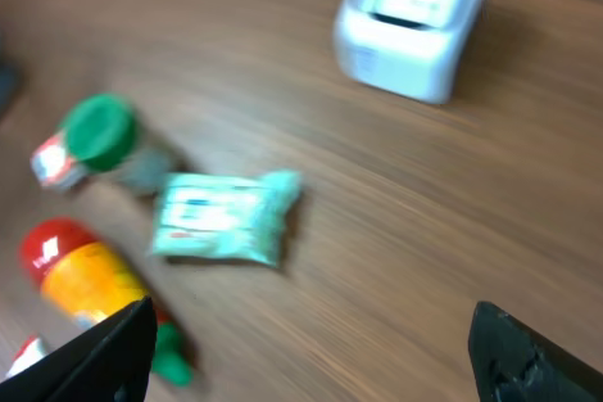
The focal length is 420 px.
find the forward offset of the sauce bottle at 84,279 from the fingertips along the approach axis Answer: 18.1 centimetres more.
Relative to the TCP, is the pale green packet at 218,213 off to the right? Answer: No.
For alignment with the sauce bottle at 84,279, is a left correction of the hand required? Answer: Yes.
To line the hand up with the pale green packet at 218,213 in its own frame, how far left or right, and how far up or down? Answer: Move 7.8 centimetres left and 10.2 centimetres down.
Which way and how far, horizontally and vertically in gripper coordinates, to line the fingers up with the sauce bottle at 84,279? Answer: Shift 17.7 centimetres left and 13.7 centimetres down.
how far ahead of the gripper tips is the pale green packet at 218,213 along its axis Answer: 22.1 centimetres more.
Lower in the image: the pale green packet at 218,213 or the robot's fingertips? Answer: In the image, the robot's fingertips appear lower than the pale green packet at 218,213.
